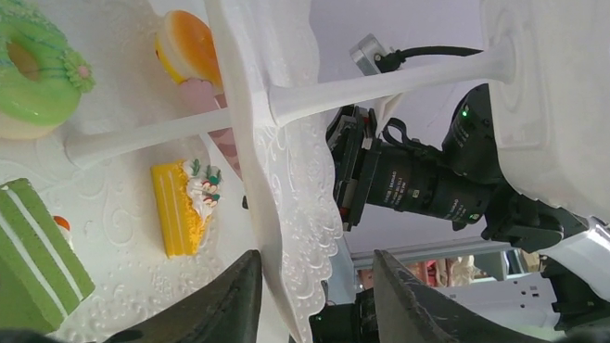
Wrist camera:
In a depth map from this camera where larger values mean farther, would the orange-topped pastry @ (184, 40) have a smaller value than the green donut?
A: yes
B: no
B
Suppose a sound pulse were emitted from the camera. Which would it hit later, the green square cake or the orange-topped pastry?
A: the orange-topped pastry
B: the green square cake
A
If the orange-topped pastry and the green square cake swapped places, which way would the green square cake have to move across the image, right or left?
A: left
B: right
B
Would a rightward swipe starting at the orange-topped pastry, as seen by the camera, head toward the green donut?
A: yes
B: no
B
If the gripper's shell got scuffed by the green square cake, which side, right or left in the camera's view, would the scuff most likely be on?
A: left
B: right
A
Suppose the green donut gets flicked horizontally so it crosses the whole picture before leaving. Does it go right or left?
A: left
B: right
B
